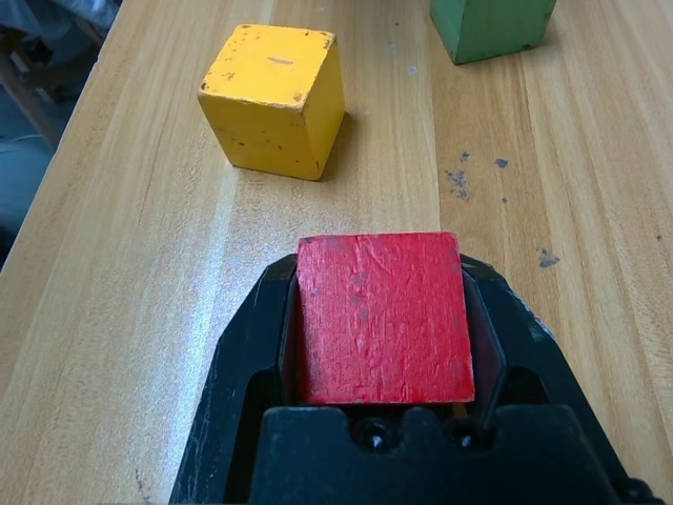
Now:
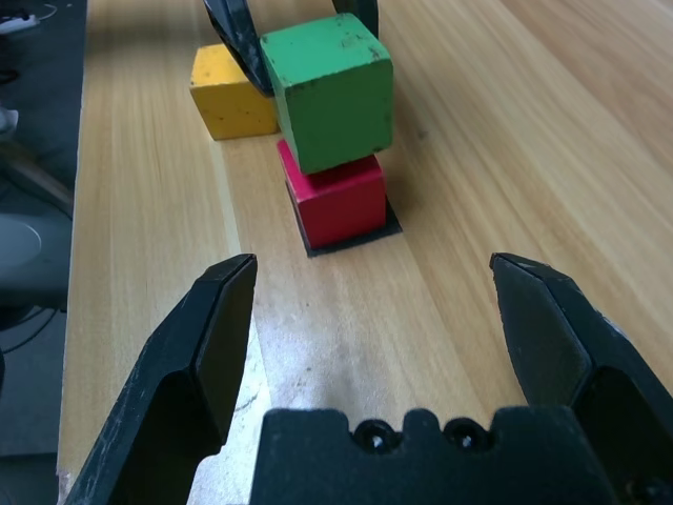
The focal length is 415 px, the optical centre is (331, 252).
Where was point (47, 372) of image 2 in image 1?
hidden
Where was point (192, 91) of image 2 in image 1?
[201, 98]
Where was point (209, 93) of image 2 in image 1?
[226, 107]
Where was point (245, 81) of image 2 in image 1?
[280, 105]
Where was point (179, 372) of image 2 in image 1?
on the gripper
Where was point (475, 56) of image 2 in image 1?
out of view
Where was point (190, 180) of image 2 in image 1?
[177, 220]
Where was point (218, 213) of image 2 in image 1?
[191, 289]
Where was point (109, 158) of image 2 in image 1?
[97, 149]
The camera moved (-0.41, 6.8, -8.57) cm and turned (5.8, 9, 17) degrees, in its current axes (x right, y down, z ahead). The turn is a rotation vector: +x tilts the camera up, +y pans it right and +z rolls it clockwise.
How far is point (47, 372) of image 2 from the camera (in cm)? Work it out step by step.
In image 1: hidden, so can't triangulate
Estimated depth: about 107.4 cm
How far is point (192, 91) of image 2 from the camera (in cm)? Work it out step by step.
In image 1: (201, 98)
Lens distortion: small
Without the rotation = (201, 98) rotated by (-5.8, -9, -17) degrees = (95, 190)
Shift in y = 190 - 91 = 99 px
Pixels from centre = 190 - 252 = -62 px
Depth = (focal length * move down - pixels from centre * move ahead) / shift = (415 * 6.8 - (-62) * (-8.57)) / 99 = (2822 - 531.34) / 99 = 2290.66 / 99 = 23.1 cm
